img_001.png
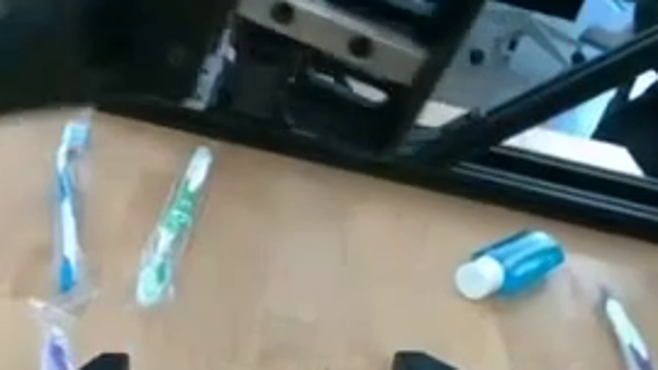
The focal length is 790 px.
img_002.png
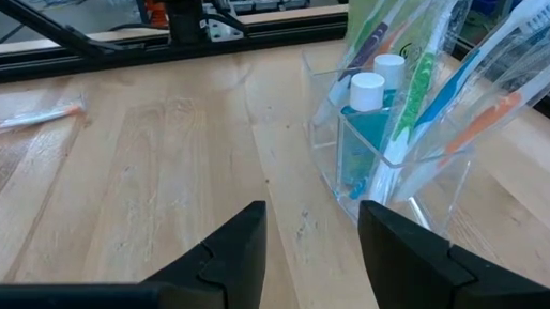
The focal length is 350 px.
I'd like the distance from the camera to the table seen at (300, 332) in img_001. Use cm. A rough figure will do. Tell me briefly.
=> The camera is 43 centimetres from the table seen at (300, 332) in img_001.
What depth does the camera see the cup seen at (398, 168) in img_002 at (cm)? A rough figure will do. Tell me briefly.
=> Roughly 22 centimetres.
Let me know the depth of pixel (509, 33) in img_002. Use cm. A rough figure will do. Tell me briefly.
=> It's about 20 centimetres away.
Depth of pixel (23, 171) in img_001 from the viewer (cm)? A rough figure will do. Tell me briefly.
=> The camera is 48 centimetres from pixel (23, 171) in img_001.
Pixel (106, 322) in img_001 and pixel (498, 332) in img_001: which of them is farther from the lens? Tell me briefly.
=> Pixel (498, 332) in img_001 is the farther one.
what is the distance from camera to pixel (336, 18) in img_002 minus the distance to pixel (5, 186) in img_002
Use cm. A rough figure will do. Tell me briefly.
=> Pixel (336, 18) in img_002 is farther by 26 centimetres.
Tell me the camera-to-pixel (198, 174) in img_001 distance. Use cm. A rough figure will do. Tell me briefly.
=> That's 53 centimetres.
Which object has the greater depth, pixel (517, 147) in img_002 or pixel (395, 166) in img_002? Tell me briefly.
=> That's pixel (517, 147) in img_002.
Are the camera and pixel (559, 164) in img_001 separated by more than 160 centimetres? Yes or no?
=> No.
